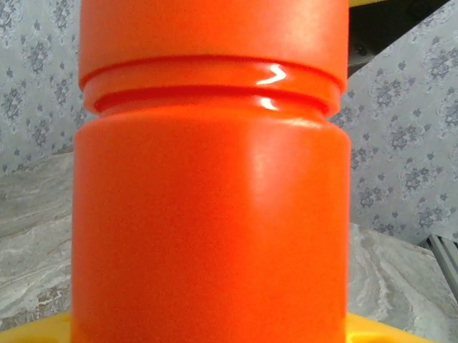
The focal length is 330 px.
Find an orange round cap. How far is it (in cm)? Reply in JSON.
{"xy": [301, 32], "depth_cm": 5.1}
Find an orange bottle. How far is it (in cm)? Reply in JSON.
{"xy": [212, 165], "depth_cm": 4.8}
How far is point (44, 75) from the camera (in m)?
0.545
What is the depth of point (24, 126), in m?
0.543
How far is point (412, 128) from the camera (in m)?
0.577
